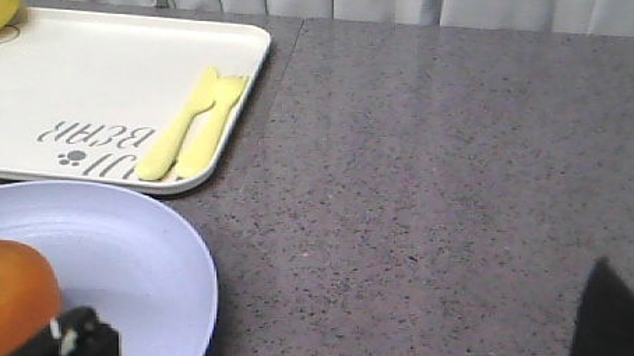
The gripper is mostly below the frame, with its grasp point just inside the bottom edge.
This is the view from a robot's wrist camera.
**please estimate depth for the plate at (127, 258)**
41.8 cm.

**Can you see if the plate at (127, 258) is left of the fingertips? (Y/N)**
Y.

